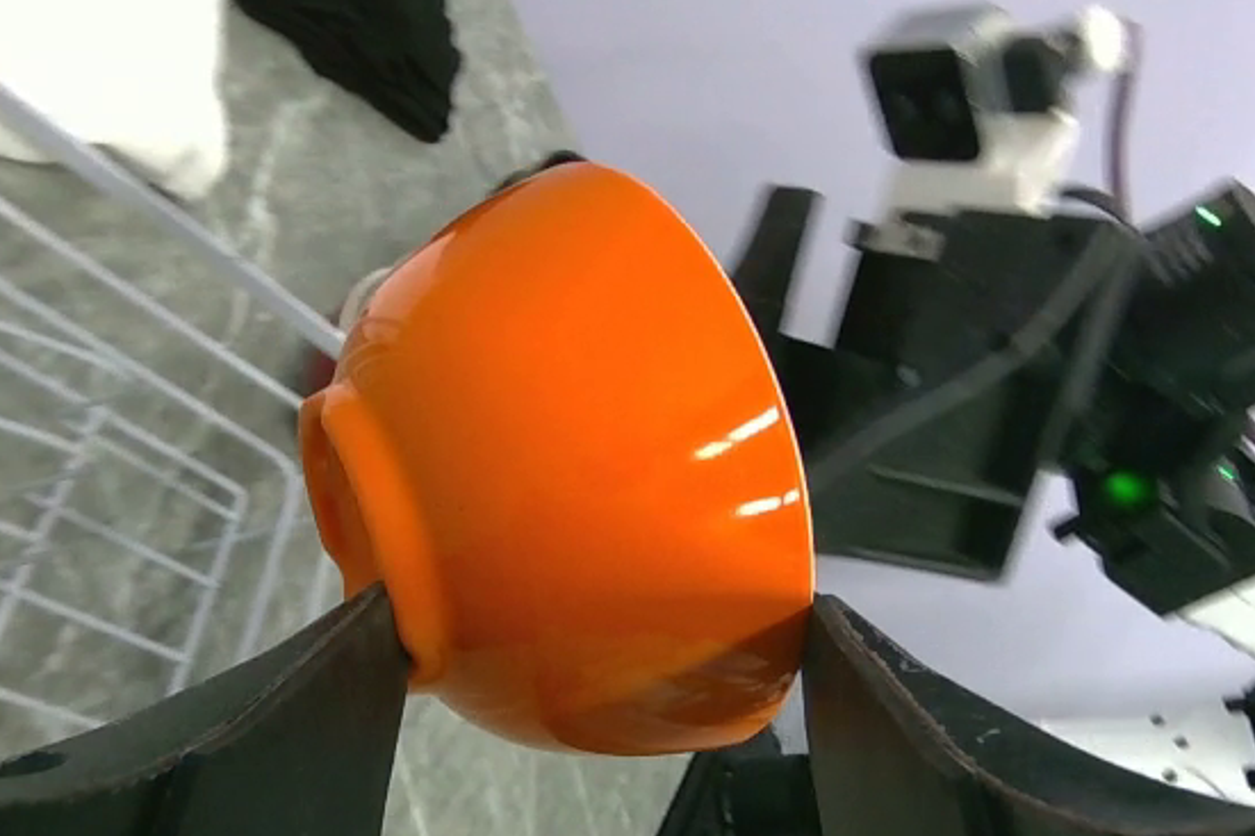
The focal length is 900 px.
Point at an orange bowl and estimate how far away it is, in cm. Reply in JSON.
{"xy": [550, 440], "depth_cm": 12.5}
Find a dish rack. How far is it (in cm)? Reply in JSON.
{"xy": [119, 547], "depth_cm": 33.3}
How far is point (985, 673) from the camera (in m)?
0.86
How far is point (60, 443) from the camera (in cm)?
32.1
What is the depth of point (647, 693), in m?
0.14
